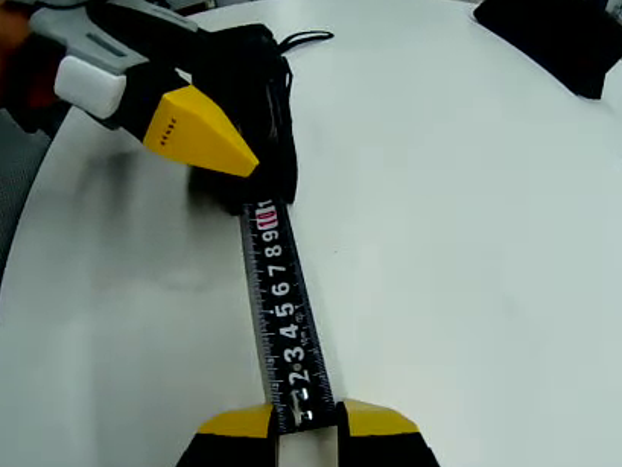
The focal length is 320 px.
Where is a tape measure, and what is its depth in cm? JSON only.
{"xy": [291, 353], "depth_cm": 12.3}
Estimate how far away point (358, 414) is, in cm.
9.2
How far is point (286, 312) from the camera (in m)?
0.131
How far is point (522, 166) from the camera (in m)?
0.185
